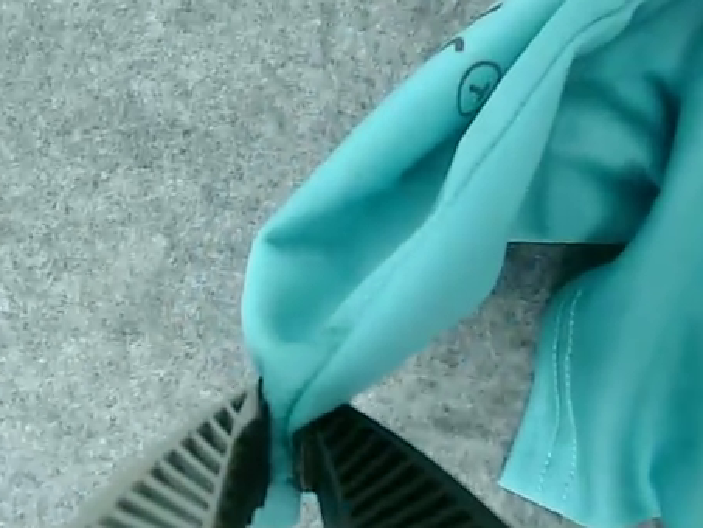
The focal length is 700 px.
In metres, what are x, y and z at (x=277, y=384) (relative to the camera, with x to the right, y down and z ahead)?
(-0.013, 0.021, 0.122)

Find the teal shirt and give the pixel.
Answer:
[452, 213]

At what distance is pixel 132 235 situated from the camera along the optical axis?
198 millimetres

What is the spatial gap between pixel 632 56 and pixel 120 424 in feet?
0.536

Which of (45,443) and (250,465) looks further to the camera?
(45,443)

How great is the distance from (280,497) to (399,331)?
0.039 metres

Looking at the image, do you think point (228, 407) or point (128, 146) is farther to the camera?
point (128, 146)

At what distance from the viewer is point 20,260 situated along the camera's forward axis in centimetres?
20.2

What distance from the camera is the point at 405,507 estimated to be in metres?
0.097

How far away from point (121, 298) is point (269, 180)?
0.178ft

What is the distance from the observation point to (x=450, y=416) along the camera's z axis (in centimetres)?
18.6

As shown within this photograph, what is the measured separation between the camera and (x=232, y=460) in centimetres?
10.4

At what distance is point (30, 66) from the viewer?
7.97 inches

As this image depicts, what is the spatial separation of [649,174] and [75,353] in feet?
0.524

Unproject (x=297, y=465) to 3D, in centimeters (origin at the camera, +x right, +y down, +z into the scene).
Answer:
(-1.0, 3.6, 12.4)

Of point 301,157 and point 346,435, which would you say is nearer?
point 346,435

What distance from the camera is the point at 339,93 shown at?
19.2 centimetres

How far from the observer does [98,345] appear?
19.8 centimetres
